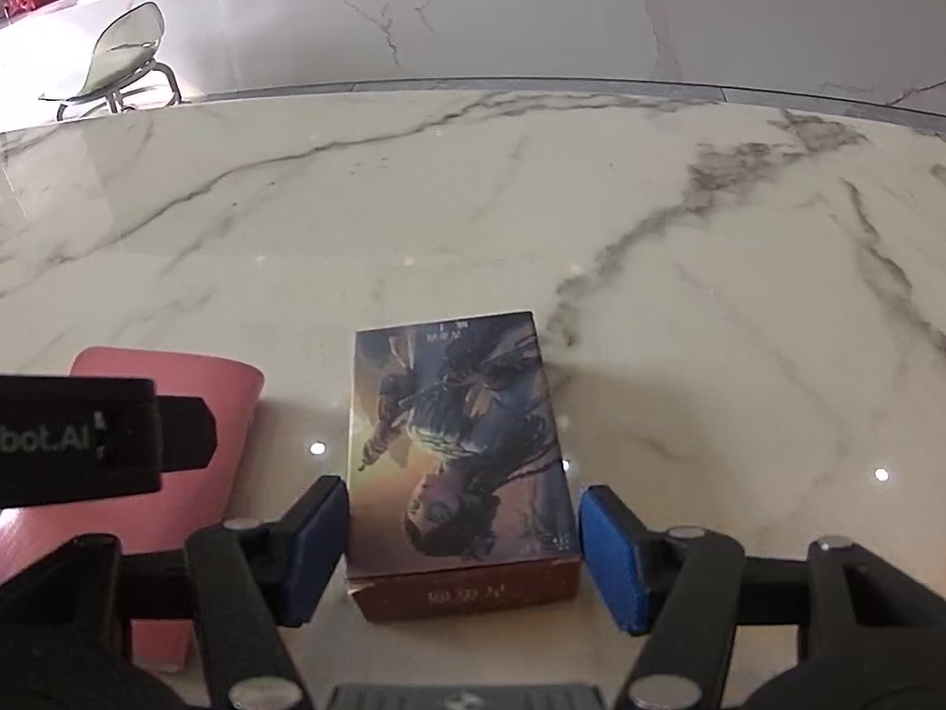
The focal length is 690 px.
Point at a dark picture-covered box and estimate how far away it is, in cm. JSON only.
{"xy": [457, 444], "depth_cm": 16.1}
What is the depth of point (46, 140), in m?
0.432
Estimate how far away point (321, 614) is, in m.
0.170
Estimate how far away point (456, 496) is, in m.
0.151
